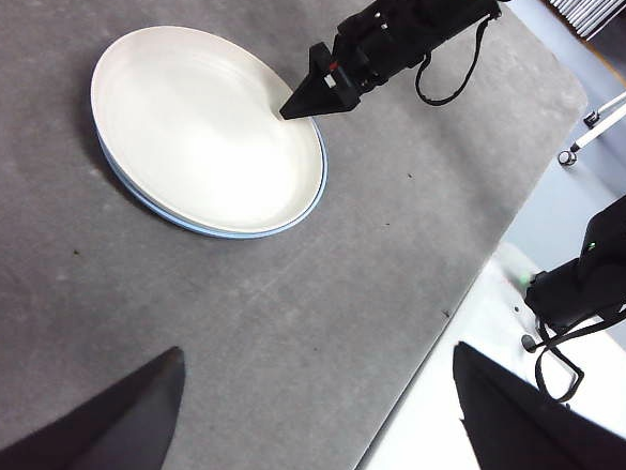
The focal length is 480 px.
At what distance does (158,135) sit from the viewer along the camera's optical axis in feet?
1.365

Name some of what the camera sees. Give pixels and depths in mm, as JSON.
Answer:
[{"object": "white plate", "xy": [201, 123], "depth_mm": 444}]

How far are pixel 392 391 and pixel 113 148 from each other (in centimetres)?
29.7

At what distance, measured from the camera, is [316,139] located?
1.569 feet

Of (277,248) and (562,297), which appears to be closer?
(277,248)

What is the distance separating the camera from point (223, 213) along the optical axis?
1.336 ft

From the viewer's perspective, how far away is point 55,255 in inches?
13.27

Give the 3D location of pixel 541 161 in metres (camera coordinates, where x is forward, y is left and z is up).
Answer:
(0.686, -0.323, 0.104)

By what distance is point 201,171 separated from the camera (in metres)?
0.418

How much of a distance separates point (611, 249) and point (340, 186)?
0.252 meters

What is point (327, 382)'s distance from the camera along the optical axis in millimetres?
386

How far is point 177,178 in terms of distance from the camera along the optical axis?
0.403 metres

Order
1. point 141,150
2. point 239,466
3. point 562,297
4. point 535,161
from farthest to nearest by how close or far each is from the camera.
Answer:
1. point 535,161
2. point 562,297
3. point 141,150
4. point 239,466

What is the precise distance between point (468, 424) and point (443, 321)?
37.2cm

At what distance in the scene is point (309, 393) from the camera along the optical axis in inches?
14.78

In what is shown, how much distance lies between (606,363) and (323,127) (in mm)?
415

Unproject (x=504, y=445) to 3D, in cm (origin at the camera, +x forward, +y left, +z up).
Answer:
(9.3, -3.7, -4.1)

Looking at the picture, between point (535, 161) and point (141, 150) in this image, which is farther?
point (535, 161)
